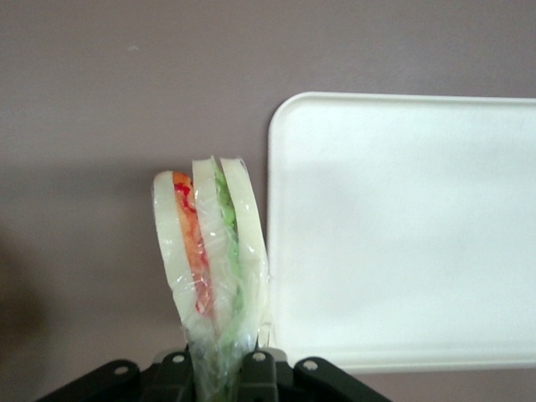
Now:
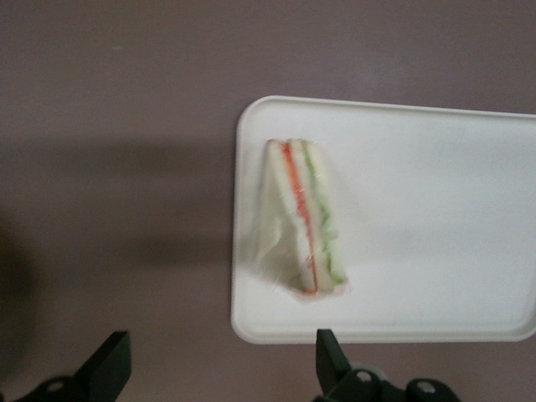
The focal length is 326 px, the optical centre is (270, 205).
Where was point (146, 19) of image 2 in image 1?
[164, 14]
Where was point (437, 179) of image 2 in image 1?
[493, 179]
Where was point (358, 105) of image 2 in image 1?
[401, 99]
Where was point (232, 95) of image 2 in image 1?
[261, 94]
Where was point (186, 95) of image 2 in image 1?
[210, 97]
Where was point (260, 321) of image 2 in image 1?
[298, 347]
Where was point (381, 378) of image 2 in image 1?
on the gripper
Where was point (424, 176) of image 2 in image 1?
[478, 176]
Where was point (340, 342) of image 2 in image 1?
[389, 368]
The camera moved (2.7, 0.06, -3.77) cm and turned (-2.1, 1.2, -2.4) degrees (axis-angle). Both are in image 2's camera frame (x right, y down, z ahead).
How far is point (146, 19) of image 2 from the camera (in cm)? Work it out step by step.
Same point in image 1: (164, 14)
Lens distortion: small
Corrected for the turn = (164, 14) rotated by (2.1, -1.2, 2.4) degrees = (162, -8)
Disparity in y = -8 − 19 = -27 px
Pixels from centre = -8 − 205 = -213 px
Depth = (focal length × move down − pixels from centre × move ahead) ÷ disparity = (326 × 0.06 − (-213) × (-3.77)) ÷ (-27) = (19.56 − 803.01) ÷ (-27) = -783.45 ÷ (-27) = 29.0 cm
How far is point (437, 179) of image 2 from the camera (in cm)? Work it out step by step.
Same point in image 1: (493, 179)
Lens distortion: small
Corrected for the turn = (493, 179) rotated by (2.1, -1.2, 2.4) degrees = (485, 177)
Disparity in x = 485 − 437 = 48 px
Pixels from centre = 485 − 270 = 215 px
Depth = (focal length × move right − pixels from centre × move ahead) ÷ disparity = (326 × 2.7 − 215 × (-3.77)) ÷ 48 = (880.2 − (-810.55)) ÷ 48 = 1690.75 ÷ 48 = 35.2 cm
